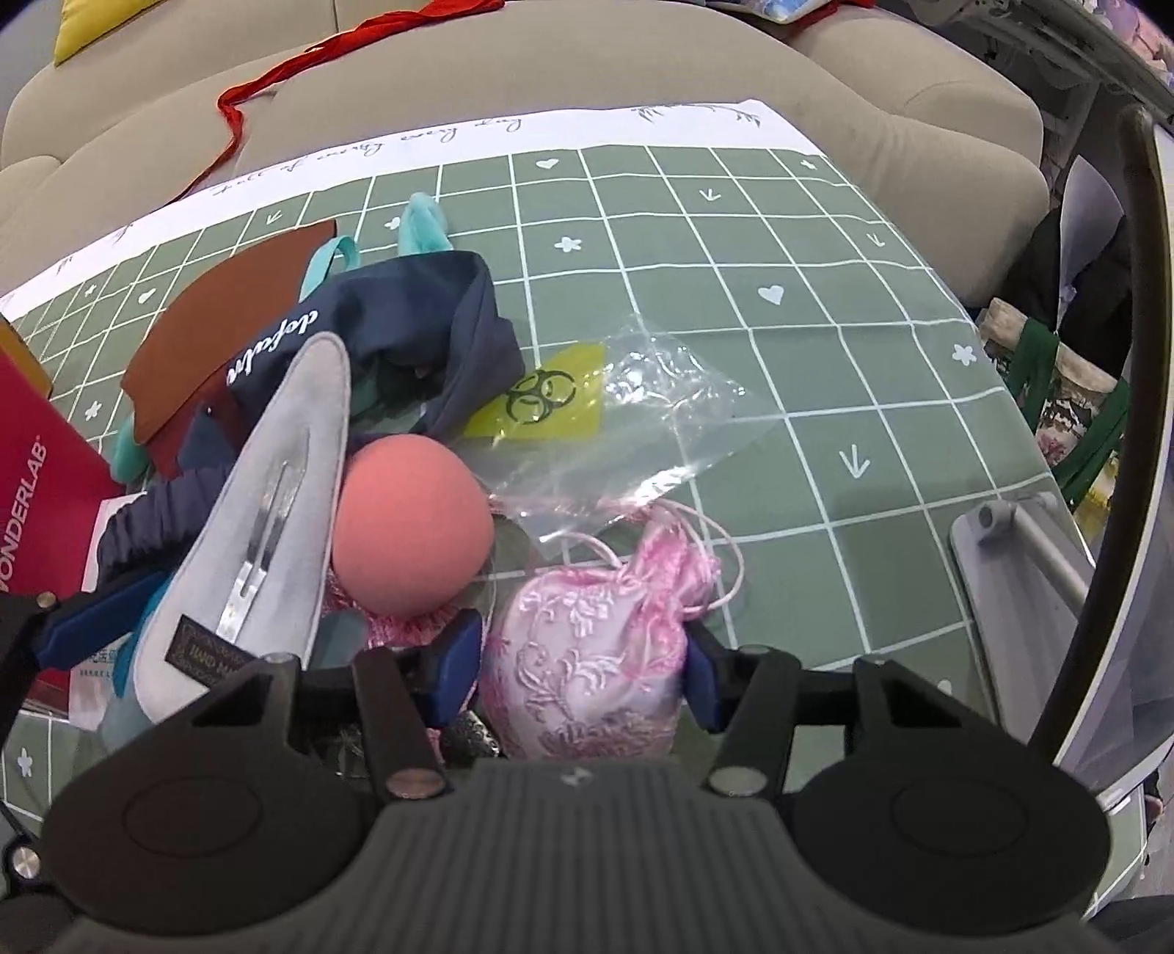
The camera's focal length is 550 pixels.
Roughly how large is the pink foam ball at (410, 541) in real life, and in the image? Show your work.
Actual size ~ 4.9 cm
Opposite edges: (392, 617), (435, 442)
Size in the image = sqrt((435 - 392)**2 + (617 - 442)**2) = 180 px
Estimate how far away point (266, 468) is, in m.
0.130
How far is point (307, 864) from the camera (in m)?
0.043
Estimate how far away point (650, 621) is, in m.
0.129
